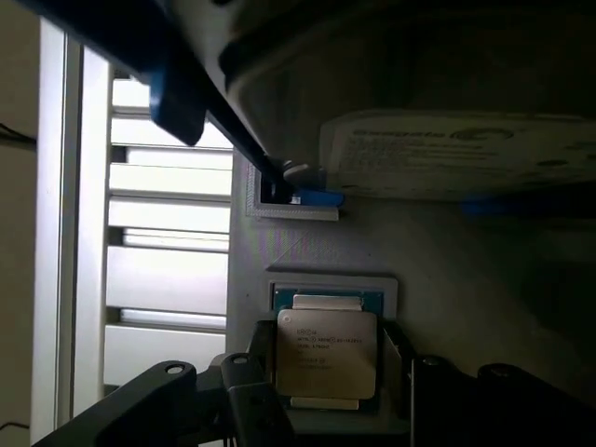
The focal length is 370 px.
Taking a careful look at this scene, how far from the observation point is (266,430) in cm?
7.1

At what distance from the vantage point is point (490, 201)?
0.484 feet

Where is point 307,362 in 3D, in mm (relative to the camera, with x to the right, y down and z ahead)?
(4, 53, 145)

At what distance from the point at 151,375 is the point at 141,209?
10.1 cm

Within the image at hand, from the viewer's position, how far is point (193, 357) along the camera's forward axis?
0.18 m

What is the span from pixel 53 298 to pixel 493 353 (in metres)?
0.21

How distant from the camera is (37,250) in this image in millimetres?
177

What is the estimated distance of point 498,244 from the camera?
16.0cm

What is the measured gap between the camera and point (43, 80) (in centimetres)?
17.3

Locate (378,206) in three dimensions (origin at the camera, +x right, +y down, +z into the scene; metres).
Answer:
(0.036, -0.009, 0.162)

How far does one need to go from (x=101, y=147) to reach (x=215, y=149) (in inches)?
2.20

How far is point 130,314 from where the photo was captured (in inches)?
7.11

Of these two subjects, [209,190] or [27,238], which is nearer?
[209,190]

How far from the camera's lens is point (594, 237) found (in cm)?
15.7

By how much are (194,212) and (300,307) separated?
0.07m

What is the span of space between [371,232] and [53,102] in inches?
6.38

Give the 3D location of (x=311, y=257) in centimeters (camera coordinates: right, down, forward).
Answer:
(0.6, 1.3, 16.4)

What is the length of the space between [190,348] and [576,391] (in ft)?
0.58

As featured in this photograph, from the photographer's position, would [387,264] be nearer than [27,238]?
Yes

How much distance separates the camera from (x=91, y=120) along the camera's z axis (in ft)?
0.57

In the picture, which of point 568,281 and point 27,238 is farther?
point 27,238
